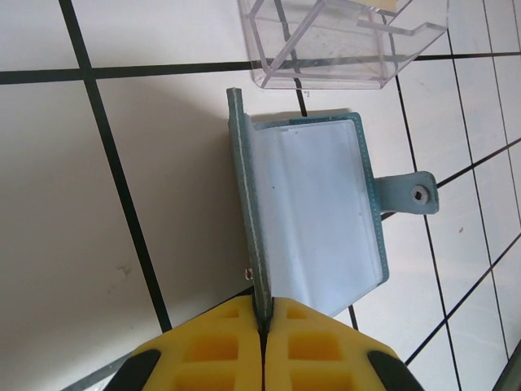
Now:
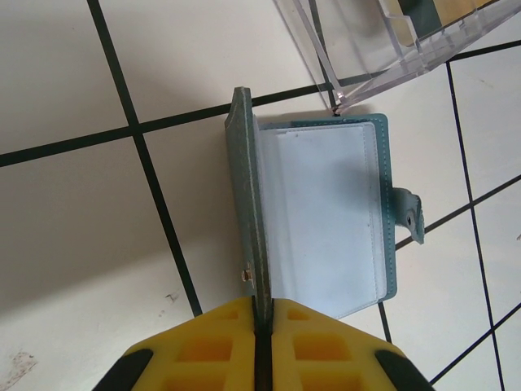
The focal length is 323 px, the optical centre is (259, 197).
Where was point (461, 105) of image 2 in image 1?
[407, 102]
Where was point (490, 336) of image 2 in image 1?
[444, 325]
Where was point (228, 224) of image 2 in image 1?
[190, 191]
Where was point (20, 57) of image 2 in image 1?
out of view
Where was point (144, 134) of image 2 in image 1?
[97, 81]
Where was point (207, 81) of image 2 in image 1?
[169, 37]
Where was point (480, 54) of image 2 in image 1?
[418, 60]
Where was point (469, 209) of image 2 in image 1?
hidden
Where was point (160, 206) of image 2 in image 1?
[114, 162]
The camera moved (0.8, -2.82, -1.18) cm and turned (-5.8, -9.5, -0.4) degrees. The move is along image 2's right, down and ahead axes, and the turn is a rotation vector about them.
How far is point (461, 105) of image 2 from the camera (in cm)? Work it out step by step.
Match in image 1: (407, 102)
Lens distortion: small
Without the rotation = (407, 102) rotated by (5.8, 9.5, 0.4) degrees = (486, 55)
Shift in y = 55 - 105 = -50 px
Pixels from centre = 55 - 197 = -142 px
Depth = (focal length × move down - pixels from centre × move ahead) / shift = (323 × (-2.82) - (-142) × (-1.18)) / (-50) = (-910.86 - 167.56) / (-50) = -1078.42 / (-50) = 21.6 cm
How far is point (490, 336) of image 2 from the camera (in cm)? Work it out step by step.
Match in image 1: (444, 325)
Lens distortion: small
Without the rotation = (444, 325) rotated by (5.8, 9.5, 0.4) degrees = (514, 303)
Shift in y = 303 - 336 = -33 px
Pixels from centre = 303 - 197 = 106 px
Depth = (focal length × move down - pixels from centre × move ahead) / shift = (323 × (-2.82) - 106 × (-1.18)) / (-33) = (-910.86 - (-125.08)) / (-33) = -785.78 / (-33) = 23.8 cm
